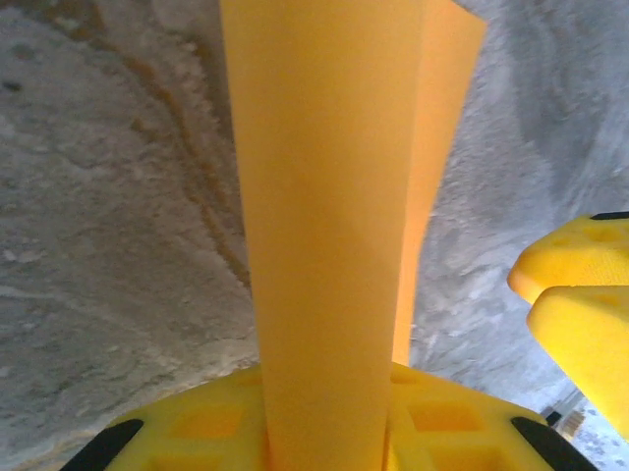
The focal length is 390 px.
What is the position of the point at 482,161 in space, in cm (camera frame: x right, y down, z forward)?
(5.5, -2.5, 13.1)

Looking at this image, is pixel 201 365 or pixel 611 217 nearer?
pixel 201 365

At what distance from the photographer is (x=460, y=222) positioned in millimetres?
139

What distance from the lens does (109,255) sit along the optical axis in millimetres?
69

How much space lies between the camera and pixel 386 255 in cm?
4.5

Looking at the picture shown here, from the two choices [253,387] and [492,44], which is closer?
[253,387]

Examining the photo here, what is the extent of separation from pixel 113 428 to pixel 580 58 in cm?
18.1

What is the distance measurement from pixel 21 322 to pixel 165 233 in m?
0.028

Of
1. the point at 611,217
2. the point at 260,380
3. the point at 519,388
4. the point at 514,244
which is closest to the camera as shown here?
the point at 260,380

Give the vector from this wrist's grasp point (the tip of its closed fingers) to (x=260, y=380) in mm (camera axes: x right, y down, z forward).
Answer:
(-13, -5, -14)

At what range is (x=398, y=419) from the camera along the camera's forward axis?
6.3cm

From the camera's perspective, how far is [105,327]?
0.074 m

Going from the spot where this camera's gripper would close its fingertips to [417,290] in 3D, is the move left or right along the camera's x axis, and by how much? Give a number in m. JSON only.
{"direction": "right", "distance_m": 0.035}

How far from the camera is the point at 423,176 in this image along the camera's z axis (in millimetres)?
115

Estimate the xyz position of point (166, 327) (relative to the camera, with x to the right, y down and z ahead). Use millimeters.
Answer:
(-33, 20, 83)

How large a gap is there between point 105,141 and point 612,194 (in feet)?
0.925

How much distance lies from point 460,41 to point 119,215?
0.302 feet

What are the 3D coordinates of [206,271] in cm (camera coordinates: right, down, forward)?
(-2.4, 0.8, 8.3)

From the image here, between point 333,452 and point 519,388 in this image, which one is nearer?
point 333,452

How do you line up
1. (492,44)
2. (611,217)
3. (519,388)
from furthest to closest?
1. (519,388)
2. (611,217)
3. (492,44)

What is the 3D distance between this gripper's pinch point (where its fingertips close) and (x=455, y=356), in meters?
0.124

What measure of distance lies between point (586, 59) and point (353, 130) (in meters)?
0.155

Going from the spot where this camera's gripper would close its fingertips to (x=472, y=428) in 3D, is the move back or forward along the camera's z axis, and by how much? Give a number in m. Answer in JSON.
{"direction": "back", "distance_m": 0.031}

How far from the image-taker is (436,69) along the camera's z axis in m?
0.099

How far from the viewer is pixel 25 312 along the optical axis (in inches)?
2.54

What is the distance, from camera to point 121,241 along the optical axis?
0.228 ft
